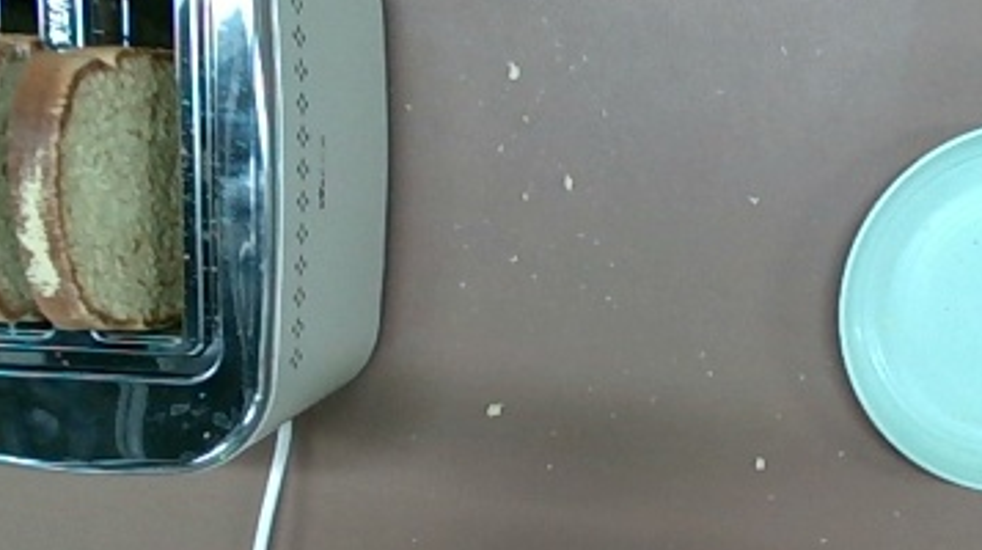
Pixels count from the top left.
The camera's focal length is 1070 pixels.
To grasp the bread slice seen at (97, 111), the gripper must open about 6.2 cm.
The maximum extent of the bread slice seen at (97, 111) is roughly 10.0 cm.
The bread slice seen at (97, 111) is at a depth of 37.5 cm.
